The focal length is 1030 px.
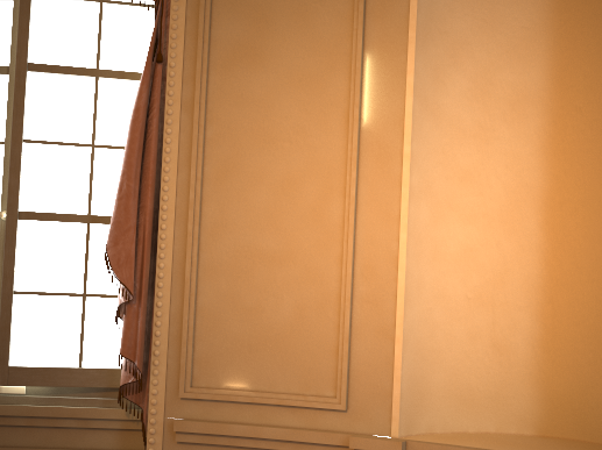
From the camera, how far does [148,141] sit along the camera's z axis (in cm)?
423

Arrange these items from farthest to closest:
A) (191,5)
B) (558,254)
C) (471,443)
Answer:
1. (191,5)
2. (558,254)
3. (471,443)

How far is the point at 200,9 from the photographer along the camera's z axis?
4.23 m

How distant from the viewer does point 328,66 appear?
4.05 metres

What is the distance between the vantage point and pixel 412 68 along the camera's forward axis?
3879mm

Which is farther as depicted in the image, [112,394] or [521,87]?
[112,394]

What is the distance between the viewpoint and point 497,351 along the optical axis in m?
4.02

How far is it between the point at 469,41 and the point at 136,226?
4.98 ft

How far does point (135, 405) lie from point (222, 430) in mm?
543

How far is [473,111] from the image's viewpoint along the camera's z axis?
4055 mm

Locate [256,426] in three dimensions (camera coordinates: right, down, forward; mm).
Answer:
(-168, 778, 4016)

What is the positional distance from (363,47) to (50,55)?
137 cm

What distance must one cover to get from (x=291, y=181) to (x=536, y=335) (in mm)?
1135

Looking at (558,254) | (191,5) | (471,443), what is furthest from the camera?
(191,5)

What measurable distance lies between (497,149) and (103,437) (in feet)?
6.72

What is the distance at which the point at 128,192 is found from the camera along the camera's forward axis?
4.17m

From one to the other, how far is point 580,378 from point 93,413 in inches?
79.3

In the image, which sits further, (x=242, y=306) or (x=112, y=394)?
(x=112, y=394)

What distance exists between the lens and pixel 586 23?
3.97m

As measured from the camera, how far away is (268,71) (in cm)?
414

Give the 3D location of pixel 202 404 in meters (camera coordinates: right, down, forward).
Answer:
(-0.39, 0.71, 4.14)

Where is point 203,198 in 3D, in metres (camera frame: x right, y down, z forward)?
(-0.39, -0.11, 4.19)

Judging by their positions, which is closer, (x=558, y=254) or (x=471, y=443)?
(x=471, y=443)
